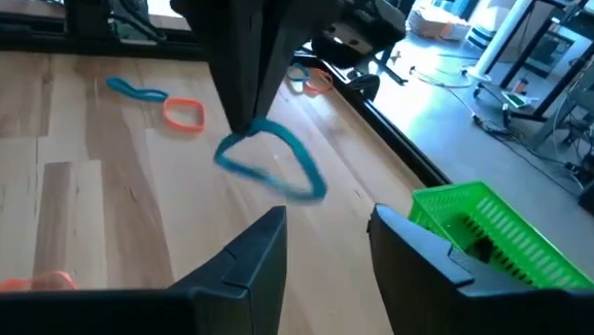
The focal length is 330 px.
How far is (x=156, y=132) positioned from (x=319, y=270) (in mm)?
233

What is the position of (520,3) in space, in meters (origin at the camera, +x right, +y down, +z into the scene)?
(2.206, -1.618, 3.212)

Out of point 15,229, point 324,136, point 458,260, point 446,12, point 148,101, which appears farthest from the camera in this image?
point 446,12

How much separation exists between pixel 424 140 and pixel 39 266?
2338mm

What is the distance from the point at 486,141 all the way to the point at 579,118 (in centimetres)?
77.1

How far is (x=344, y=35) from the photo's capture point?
0.677 ft

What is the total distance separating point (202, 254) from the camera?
0.276 metres

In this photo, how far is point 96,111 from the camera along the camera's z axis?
0.373 m

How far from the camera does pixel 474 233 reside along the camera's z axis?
0.369 meters

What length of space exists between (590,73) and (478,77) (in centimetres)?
116.8

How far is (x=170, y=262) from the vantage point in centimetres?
26.3

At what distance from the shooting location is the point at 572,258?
1.739 m

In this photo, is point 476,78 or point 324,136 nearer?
point 324,136

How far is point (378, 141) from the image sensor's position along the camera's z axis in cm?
48.5

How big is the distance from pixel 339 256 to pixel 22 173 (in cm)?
28.8

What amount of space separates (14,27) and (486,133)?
115.63 inches

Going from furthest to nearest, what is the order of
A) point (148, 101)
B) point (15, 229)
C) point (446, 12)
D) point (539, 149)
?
point (446, 12)
point (539, 149)
point (148, 101)
point (15, 229)

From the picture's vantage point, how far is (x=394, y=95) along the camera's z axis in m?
2.778

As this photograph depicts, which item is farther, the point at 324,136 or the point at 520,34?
the point at 520,34

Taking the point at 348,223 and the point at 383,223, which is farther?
the point at 348,223

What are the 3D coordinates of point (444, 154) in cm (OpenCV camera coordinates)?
(98.6, -9.0, 222.2)

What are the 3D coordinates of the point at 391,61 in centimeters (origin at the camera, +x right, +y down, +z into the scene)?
(96.7, -108.3, 337.5)

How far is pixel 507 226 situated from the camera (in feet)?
1.119
